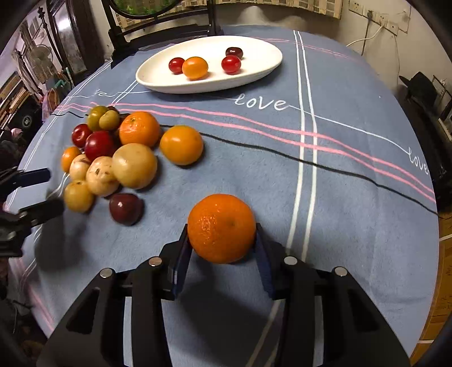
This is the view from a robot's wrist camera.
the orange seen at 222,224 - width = 4 cm
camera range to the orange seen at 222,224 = 9 cm
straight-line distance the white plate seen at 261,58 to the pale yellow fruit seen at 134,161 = 28 cm
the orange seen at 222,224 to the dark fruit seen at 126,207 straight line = 9 cm
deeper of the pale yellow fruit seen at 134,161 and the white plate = the white plate
